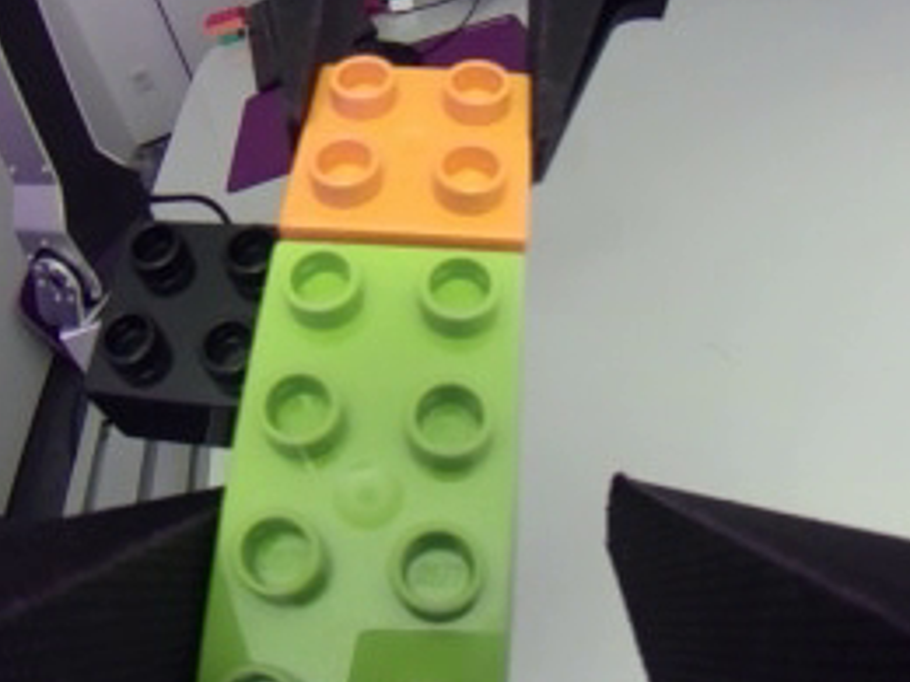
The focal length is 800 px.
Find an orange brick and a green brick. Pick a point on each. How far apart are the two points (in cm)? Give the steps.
Orange brick: pixel (407, 176), depth ≈ 10.0 cm
Green brick: pixel (362, 578), depth ≈ 8.1 cm
Difference across the image ≈ 4.5 cm
Depth difference = 10.0 - 8.1 = 1.9 cm
Distance = √(difference across the image² + depth difference²) = √(4.5² + 1.9²) = 4.9 cm
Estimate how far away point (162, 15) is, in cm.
253.1
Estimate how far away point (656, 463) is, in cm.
39.4
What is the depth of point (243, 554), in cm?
8.1
